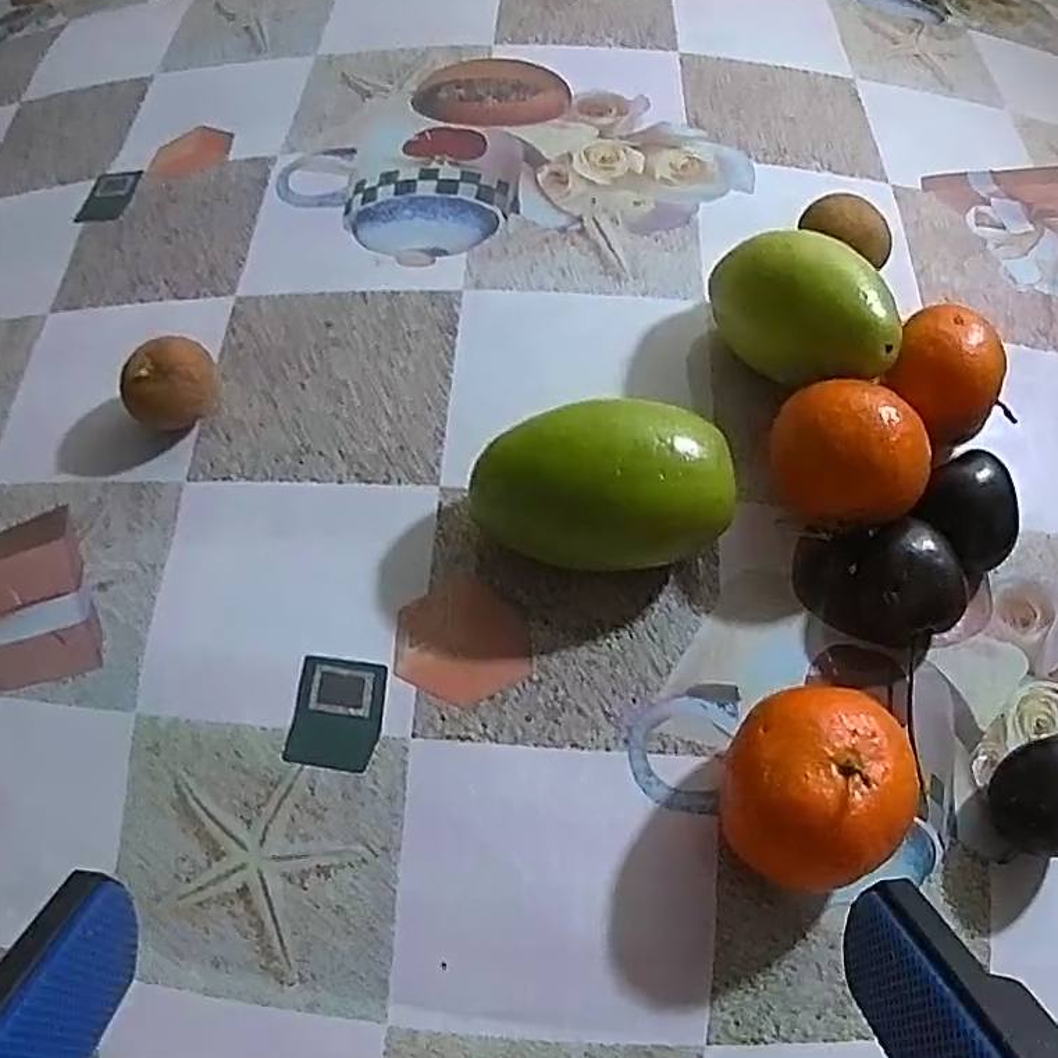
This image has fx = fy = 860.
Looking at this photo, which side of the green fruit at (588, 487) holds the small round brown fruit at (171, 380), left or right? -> left
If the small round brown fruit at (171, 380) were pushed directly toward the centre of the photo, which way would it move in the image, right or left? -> right
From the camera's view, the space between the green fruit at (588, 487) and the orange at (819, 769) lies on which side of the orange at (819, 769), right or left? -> left
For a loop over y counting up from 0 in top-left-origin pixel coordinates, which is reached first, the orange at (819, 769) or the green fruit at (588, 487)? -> the green fruit
